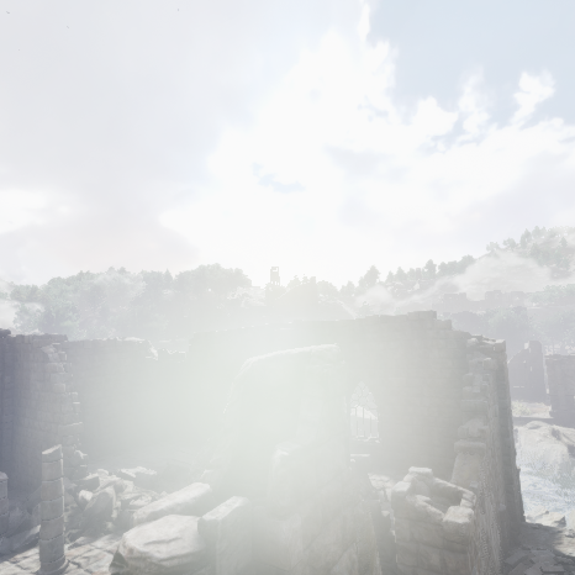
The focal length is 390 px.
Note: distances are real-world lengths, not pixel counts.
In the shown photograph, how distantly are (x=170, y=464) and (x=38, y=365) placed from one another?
7.35 meters

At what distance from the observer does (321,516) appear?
337cm

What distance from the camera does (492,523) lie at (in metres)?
12.0

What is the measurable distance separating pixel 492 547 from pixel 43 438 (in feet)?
56.3

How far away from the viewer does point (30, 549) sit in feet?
38.8

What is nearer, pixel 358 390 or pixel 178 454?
pixel 178 454

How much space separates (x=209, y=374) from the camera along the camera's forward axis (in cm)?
2440

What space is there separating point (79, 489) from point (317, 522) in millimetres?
14988

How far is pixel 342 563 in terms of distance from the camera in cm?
357

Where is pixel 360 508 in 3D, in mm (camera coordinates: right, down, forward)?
(894, 2742, 4699)

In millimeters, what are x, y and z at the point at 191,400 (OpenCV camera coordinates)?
(-6195, 7501, 25060)

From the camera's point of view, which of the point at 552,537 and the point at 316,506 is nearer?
the point at 316,506

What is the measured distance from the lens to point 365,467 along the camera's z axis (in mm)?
9047

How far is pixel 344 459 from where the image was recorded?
3.89 metres

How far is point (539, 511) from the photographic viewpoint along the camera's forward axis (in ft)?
71.4

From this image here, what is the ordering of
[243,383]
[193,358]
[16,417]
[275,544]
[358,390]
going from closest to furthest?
1. [275,544]
2. [243,383]
3. [16,417]
4. [193,358]
5. [358,390]

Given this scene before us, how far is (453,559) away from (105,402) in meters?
20.6

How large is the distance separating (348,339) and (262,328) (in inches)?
209

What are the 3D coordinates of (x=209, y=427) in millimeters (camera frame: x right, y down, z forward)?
(-4891, 8913, 24069)

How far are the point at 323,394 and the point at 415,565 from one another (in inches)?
245

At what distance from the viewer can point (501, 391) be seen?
608 inches

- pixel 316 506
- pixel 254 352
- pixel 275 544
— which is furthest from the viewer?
pixel 254 352

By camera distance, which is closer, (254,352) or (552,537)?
(552,537)
